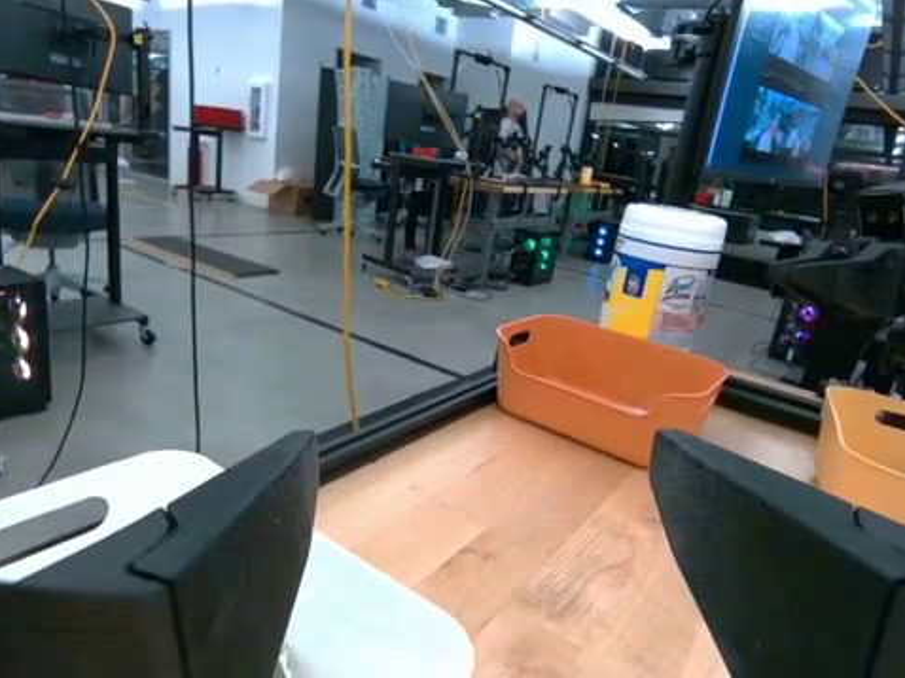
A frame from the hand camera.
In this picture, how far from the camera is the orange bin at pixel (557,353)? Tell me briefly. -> 69.6 cm, roughly.
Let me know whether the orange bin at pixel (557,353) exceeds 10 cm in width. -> yes
